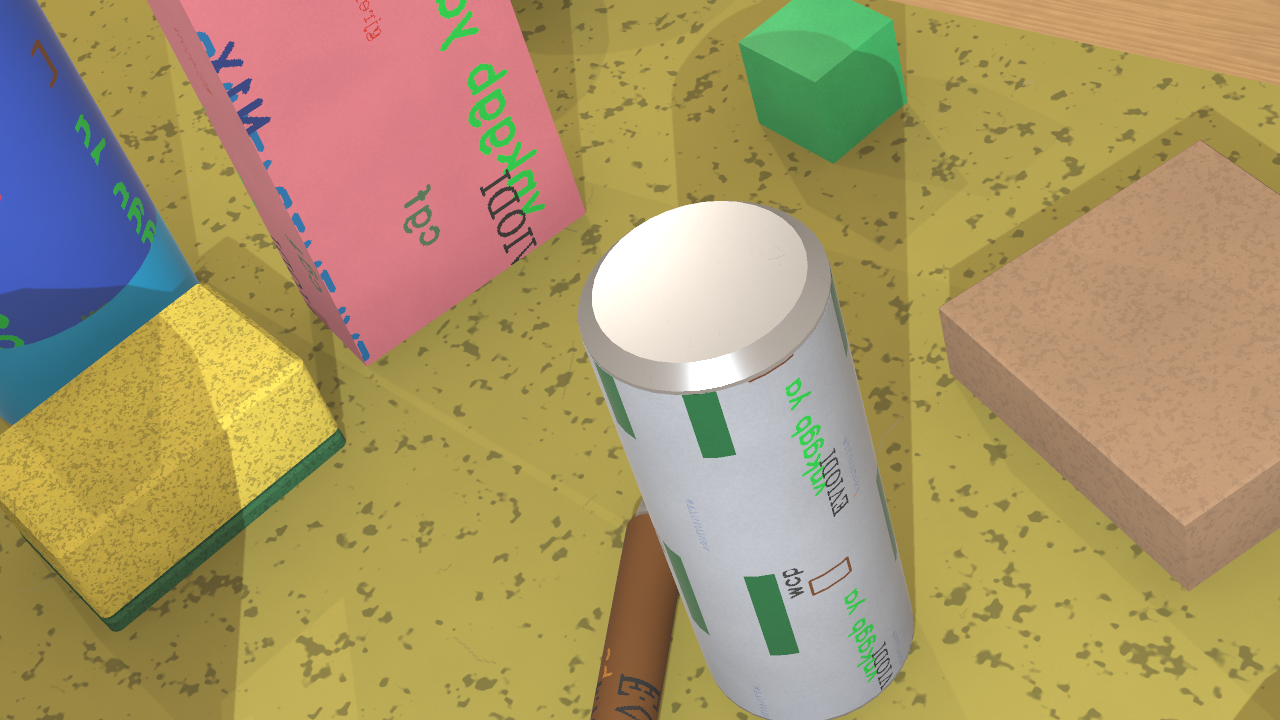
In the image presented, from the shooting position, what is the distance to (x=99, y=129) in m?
0.580

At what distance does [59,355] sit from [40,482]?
0.056 meters

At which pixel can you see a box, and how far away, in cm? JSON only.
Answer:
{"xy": [1146, 358], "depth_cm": 50.0}

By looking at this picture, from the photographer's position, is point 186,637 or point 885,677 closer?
point 885,677

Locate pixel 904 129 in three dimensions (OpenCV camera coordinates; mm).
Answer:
(82, -72, 618)

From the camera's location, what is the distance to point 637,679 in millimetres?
488

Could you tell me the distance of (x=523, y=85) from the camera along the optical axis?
58.3 centimetres

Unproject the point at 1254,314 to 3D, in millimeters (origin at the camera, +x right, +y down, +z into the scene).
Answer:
(155, -11, 501)

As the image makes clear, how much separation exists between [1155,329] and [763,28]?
171 mm

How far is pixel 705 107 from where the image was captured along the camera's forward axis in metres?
0.647

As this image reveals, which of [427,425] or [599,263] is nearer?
[599,263]

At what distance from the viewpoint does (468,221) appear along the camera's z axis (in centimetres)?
59.8

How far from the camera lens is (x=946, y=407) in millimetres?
541

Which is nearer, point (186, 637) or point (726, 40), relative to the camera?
point (186, 637)

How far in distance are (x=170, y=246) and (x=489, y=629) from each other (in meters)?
0.175

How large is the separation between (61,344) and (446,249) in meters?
0.117

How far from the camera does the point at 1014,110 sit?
61.2cm

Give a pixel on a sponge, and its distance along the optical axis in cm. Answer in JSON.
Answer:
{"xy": [163, 453], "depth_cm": 54.5}

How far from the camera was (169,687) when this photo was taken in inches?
21.28
